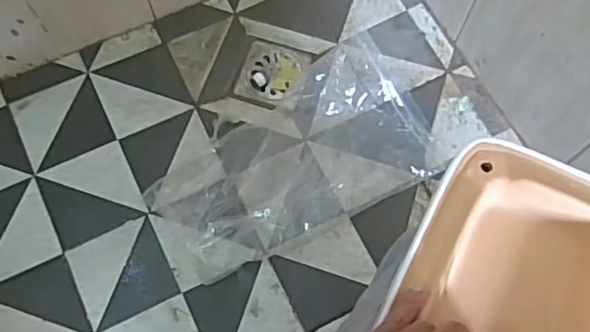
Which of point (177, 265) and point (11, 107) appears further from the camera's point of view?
point (11, 107)

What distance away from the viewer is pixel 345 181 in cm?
87.3

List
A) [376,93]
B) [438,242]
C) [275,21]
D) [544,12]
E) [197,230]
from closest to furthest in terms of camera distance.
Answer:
[438,242]
[544,12]
[197,230]
[376,93]
[275,21]

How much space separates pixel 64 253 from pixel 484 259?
0.587m

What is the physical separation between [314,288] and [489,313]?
357 mm

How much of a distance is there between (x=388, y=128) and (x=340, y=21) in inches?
8.15

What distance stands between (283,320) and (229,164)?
0.751 feet

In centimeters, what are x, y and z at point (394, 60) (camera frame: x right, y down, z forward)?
(15.9, -16.8, 97.1)

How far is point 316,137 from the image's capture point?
2.955 ft

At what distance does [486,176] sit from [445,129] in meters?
0.420

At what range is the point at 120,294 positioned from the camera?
0.829 meters

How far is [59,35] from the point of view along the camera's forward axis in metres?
0.915

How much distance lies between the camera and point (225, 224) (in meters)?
0.828

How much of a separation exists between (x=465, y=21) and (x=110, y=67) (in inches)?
21.67

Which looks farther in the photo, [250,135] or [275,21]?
[275,21]

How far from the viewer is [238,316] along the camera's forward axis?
818mm

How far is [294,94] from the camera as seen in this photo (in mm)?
936

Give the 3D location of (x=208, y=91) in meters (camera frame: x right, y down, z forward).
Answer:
(-0.134, -0.115, 0.944)

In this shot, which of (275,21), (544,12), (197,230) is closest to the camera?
(544,12)

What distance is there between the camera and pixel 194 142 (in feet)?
2.978

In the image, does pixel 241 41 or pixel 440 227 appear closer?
pixel 440 227

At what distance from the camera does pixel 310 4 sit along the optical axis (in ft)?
3.310

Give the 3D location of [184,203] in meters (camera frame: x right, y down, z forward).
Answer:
(-0.155, 0.052, 0.851)
